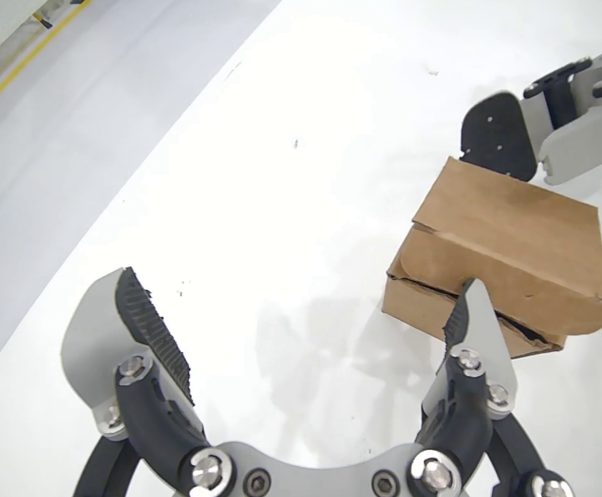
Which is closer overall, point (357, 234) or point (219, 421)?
point (219, 421)

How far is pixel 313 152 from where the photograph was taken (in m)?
0.298

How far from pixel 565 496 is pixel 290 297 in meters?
0.198

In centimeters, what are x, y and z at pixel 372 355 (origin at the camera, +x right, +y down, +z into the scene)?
(5.1, 7.7, 21.0)

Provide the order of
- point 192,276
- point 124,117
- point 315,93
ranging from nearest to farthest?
point 192,276 < point 315,93 < point 124,117

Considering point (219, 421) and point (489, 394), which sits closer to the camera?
point (489, 394)

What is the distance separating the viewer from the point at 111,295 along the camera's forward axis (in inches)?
3.32

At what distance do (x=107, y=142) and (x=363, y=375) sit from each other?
1639 millimetres

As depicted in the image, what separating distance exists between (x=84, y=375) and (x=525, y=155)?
9.22 inches

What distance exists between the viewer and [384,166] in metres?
0.275

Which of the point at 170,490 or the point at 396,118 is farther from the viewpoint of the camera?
the point at 396,118

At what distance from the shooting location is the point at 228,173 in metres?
0.309

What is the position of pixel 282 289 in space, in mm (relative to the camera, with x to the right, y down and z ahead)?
(-15, 33, 246)

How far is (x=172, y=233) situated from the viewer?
29.2 cm

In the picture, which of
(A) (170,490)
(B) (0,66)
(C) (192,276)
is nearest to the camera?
(A) (170,490)

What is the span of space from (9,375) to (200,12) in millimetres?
2066

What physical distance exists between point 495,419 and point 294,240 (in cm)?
20.4

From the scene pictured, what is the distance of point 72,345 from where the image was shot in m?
0.075

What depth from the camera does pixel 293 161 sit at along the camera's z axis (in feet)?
0.980

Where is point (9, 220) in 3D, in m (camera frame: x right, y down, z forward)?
(-1.315, -0.131, 1.375)

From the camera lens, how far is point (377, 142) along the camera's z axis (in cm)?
28.8

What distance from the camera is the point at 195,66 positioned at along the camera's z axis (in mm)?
1539

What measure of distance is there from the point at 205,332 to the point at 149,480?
0.362 ft
